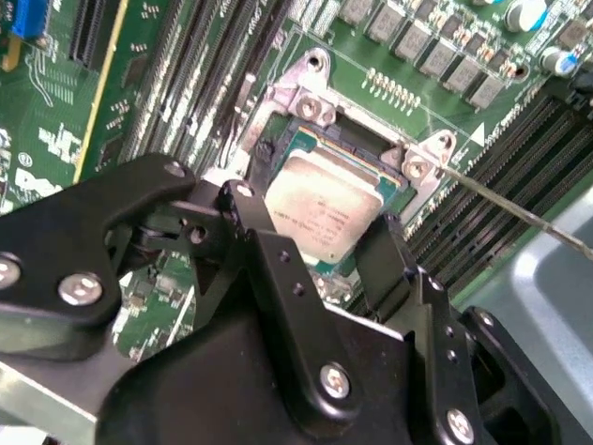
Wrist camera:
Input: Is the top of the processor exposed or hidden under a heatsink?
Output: The top of the processor is exposed.
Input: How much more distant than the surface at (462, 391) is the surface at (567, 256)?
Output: 7.3 centimeters
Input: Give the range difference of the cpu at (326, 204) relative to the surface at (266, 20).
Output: 2.7 centimeters
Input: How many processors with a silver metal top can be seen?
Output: Just one
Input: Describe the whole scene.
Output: A black robotic gripper reaches over a green circuit board, with its fingers near a silver-topped processor. A metal frame surrounds the processor area, and long dark slots run along both sides. A plain grey surface shows at the right.
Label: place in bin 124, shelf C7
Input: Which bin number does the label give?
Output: Bin 124
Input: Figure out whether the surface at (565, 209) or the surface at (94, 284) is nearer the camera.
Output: the surface at (94, 284)
